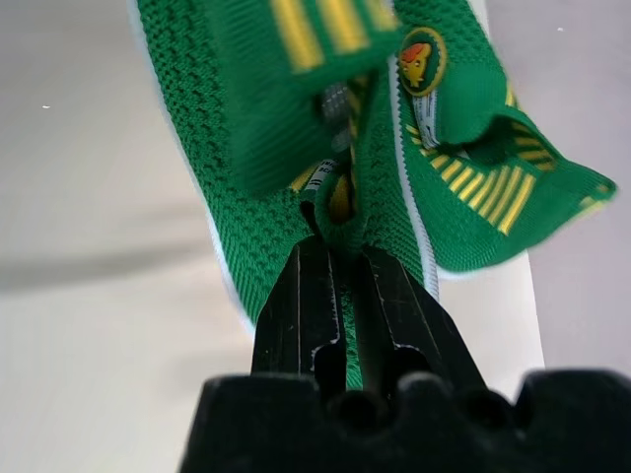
How far into the scene is point column 455, row 224, counting from the camera, in metres? No need to be exact.
=> 0.13 metres
Kindly provide the distance between point column 558, row 35 and point column 317, row 327. (in metres) No need to be exact.
=> 0.26 metres
How far does point column 422, row 373 lie from the point of view of this shot, in metres? No need to be exact.
=> 0.06 metres
Tell me how far into the scene point column 558, row 35 sits, measured from the camera. (in metres) No need to be exact.
=> 0.23 metres
distance from camera to point column 290, row 242, in metres? No need to be exact.
=> 0.11 metres
Please tell me the depth of point column 316, row 253 as seen from the camera. (in metres) No need to be exact.
=> 0.09 metres
What's the spatial distance between point column 455, row 224 and point column 422, row 373, in metres? No need to be exact.
=> 0.08 metres
Straight-line distance, point column 316, row 253 to point column 290, row 242, in metres? No need to be exact.
=> 0.02 metres
